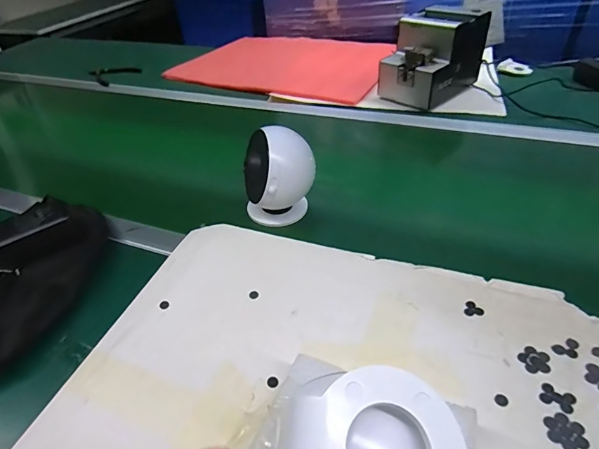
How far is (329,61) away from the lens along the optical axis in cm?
103.1

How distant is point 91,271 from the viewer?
46.1cm

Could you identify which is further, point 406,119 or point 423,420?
point 406,119

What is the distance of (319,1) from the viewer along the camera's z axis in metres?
1.121

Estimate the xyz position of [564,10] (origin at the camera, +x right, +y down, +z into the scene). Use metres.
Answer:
(0.627, -0.508, 0.961)

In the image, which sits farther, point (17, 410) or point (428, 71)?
point (428, 71)

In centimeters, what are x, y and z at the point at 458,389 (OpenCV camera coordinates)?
(13.9, 14.4, 35.1)

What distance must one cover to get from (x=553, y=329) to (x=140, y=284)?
0.444 meters

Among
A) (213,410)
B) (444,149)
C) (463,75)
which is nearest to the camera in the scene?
(213,410)

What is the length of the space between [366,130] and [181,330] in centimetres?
95.6

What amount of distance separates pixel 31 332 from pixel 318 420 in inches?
13.34

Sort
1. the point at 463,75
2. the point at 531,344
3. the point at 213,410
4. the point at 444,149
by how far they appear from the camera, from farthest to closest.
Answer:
the point at 444,149 > the point at 463,75 > the point at 531,344 > the point at 213,410

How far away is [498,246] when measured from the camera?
121.3 centimetres

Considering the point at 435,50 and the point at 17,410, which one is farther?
the point at 435,50

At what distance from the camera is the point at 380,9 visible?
1092 mm

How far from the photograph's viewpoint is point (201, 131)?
87.2 centimetres

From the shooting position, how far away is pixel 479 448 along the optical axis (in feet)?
1.029

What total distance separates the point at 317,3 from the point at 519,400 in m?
1.114

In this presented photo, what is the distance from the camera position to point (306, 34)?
3.877 ft

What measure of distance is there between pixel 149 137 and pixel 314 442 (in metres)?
0.800

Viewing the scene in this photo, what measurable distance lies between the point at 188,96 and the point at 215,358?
2.265 ft

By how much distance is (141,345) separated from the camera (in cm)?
40.4

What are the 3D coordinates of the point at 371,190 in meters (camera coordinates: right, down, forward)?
(0.232, -0.112, 1.303)
